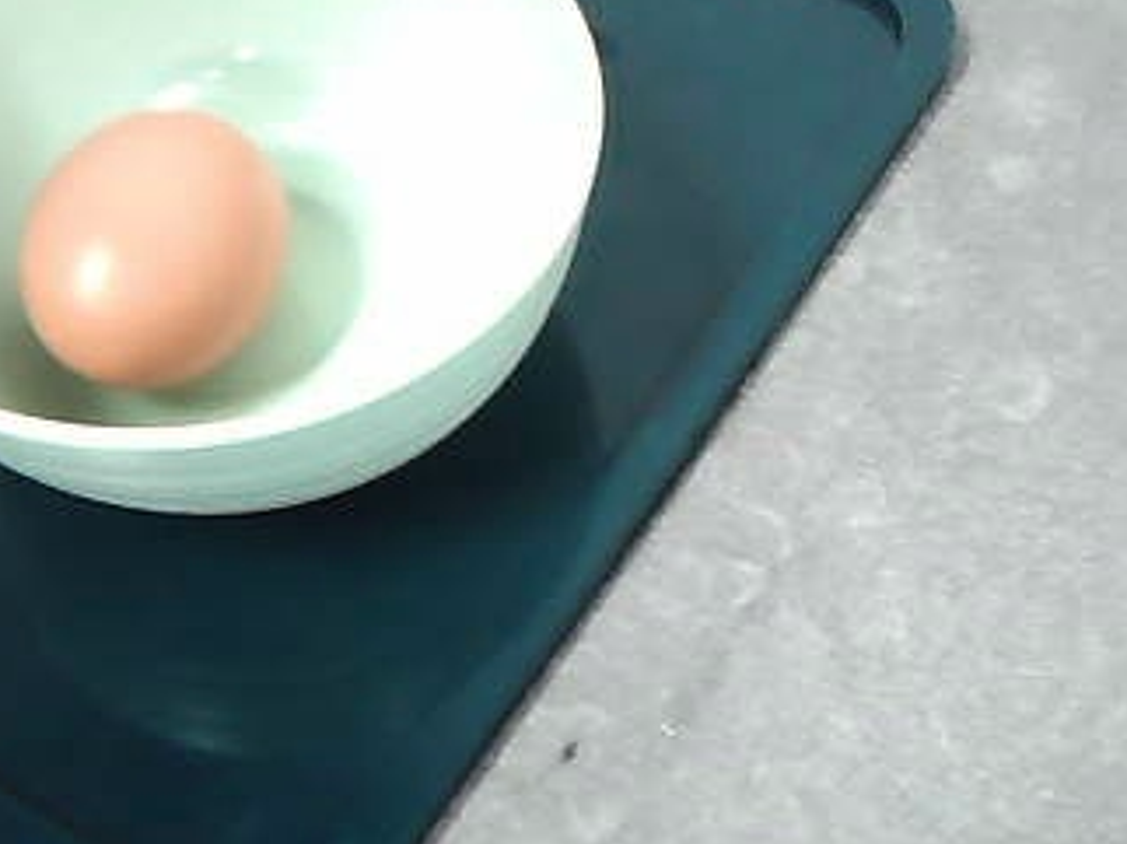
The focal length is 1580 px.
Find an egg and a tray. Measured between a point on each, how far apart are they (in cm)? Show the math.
Egg: at (155, 239), depth ~ 27.1 cm
Tray: at (194, 730), depth ~ 27.4 cm
Difference across the image ~ 8.4 cm
Depth difference = 27.4 - 27.1 = 0.3 cm
Total distance = sqrt(difference across the image**2 + depth difference**2) = sqrt(8.4**2 + 0.3**2) = 8.4 cm
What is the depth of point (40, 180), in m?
0.295
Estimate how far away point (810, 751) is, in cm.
27.8
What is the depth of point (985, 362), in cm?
31.7
